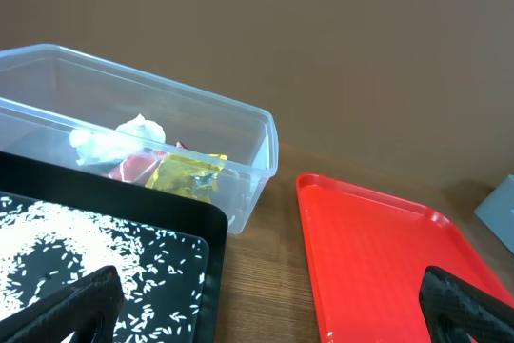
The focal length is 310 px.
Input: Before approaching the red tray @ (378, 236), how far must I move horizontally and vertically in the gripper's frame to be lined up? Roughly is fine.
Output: right: 15 centimetres; down: 21 centimetres
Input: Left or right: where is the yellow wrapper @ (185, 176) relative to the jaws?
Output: left
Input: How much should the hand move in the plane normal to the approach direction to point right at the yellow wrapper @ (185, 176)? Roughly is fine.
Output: left: 9 centimetres; down: 6 centimetres
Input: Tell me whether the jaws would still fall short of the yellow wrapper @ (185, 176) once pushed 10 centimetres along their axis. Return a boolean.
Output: true
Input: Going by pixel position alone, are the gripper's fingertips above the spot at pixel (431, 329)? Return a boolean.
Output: true
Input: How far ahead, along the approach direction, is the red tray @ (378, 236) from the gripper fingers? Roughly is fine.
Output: 29 centimetres
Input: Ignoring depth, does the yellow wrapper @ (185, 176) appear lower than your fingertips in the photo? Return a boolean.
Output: false
